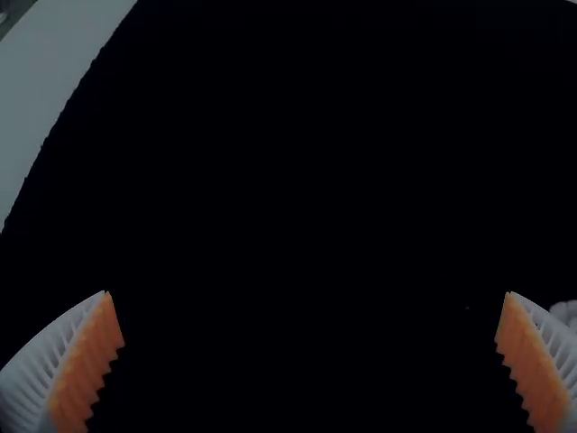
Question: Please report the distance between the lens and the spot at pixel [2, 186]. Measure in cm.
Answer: roughly 33.1 cm

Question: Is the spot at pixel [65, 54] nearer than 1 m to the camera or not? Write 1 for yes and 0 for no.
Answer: 1

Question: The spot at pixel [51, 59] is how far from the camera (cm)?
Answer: roughly 44.5 cm

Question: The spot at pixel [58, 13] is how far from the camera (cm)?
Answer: roughly 51.4 cm

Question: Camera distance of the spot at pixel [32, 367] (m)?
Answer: roughly 0.088 m

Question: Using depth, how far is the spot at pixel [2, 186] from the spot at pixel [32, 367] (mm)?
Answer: roughly 319 mm

